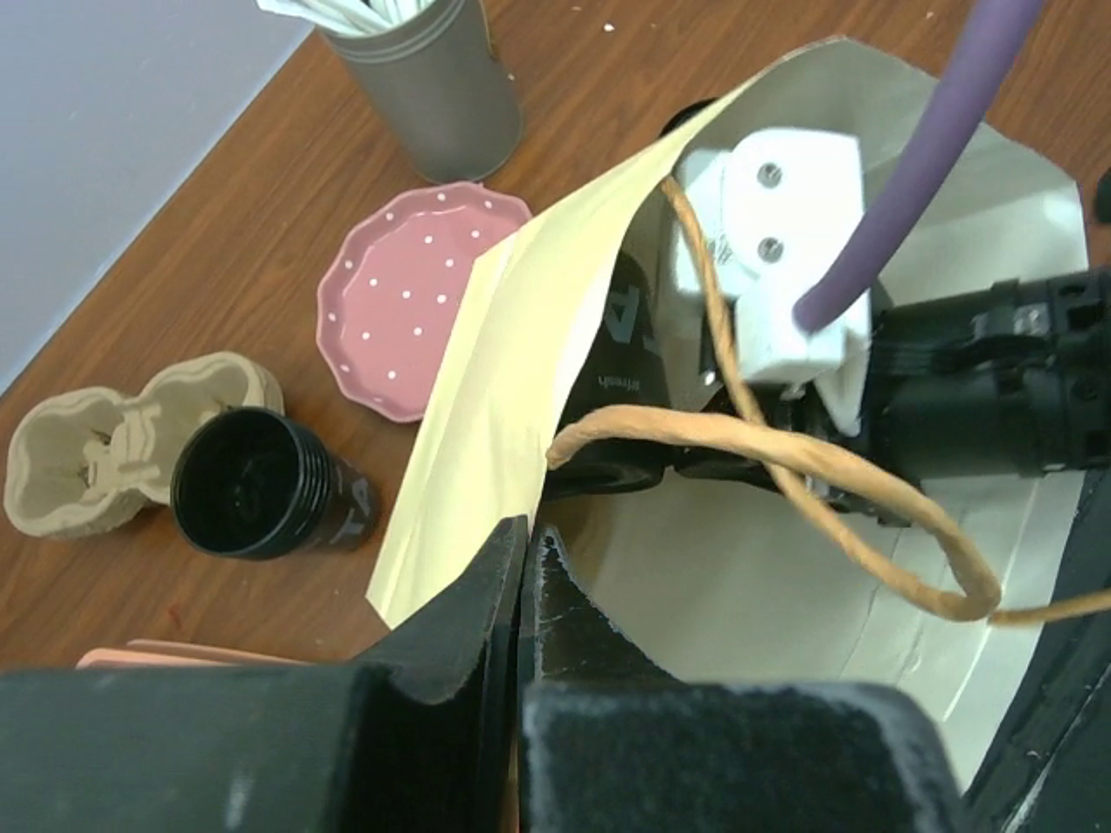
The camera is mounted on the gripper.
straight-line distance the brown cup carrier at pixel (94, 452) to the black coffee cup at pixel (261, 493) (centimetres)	19
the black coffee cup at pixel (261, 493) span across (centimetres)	8
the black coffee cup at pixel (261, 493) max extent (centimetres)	12
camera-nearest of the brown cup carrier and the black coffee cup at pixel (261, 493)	black coffee cup
